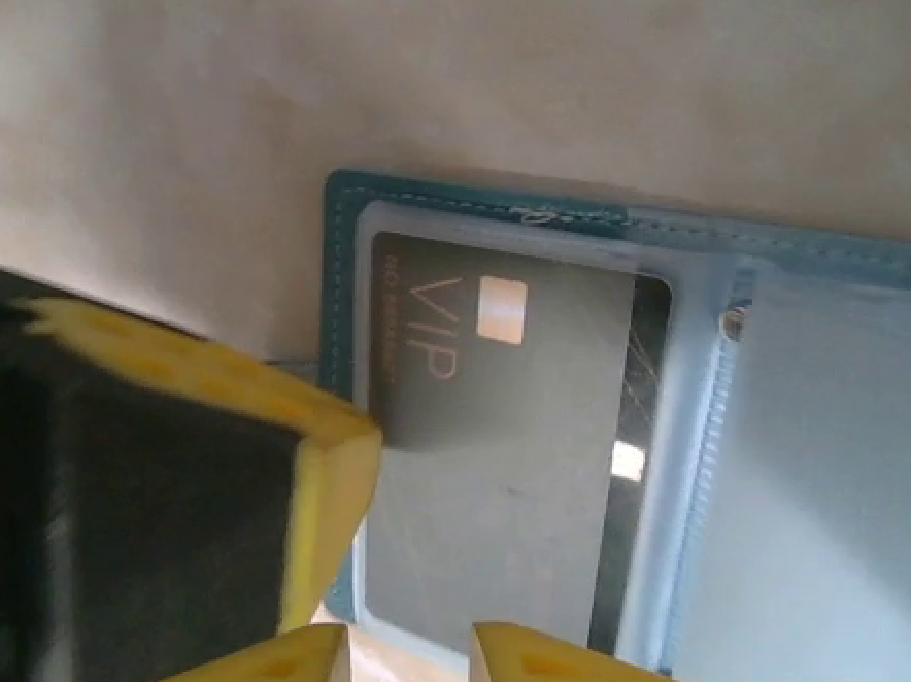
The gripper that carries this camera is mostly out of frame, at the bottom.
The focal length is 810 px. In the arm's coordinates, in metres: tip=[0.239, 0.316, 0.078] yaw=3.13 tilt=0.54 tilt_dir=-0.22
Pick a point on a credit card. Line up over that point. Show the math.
Credit card: at (510, 450)
Going straight down, the gripper lands at: (575, 465)
Error right in the image ≈ -0.012 m
Error up in the image ≈ 0.000 m
Image right, in the arm's axes = (cos(yaw), sin(yaw)) = (cos(3.13), sin(3.13)) = (-1.000, 0.012)
Image up, in the arm's axes = (-sin(yaw), cos(yaw)) = (-0.012, -1.000)
Move = error right × image right + error up × image up = -0.012 × (-1.000, 0.012) + 0.000 × (-0.012, -1.000) = (0.012, 0.000) m
Goal = tip + move = (0.239, 0.316) + (0.012, 0.000) = (0.251, 0.316) m
Length of the move = √(0.012² + 0.000²) = 0.012 m
Lined up before the move (within 0.02 m)? 0.012 < 0.02, so yes
